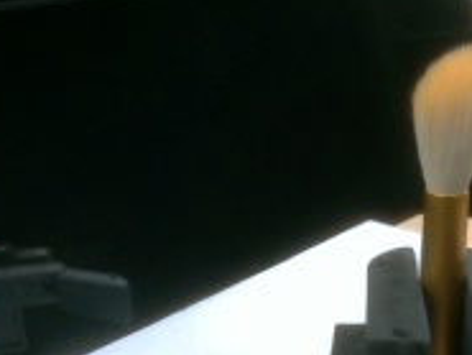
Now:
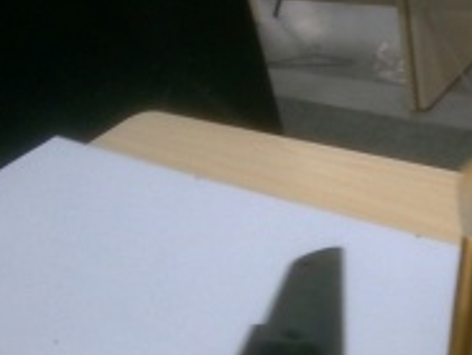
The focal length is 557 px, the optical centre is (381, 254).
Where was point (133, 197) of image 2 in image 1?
hidden
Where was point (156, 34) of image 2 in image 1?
[405, 169]
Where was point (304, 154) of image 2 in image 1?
out of view
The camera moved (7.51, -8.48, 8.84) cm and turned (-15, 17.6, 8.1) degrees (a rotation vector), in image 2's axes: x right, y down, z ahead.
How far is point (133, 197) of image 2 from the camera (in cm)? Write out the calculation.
Same point in image 1: hidden, so can't triangulate
Depth ≈ 42.5 cm
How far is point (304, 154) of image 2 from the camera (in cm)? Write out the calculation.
Same point in image 1: out of view, so can't triangulate
Depth ≈ 47.3 cm
